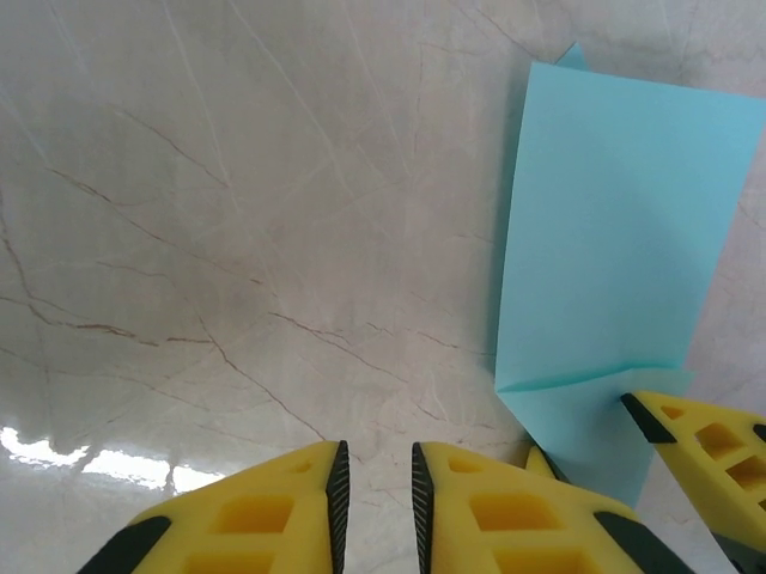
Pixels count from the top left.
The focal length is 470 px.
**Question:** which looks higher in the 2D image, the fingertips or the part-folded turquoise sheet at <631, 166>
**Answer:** the part-folded turquoise sheet at <631, 166>

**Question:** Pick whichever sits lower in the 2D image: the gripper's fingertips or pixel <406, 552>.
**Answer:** pixel <406, 552>

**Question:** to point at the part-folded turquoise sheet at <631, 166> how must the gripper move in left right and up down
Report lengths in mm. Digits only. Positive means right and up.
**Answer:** +85, +40

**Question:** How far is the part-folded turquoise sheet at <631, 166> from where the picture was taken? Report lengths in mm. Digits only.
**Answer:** 157

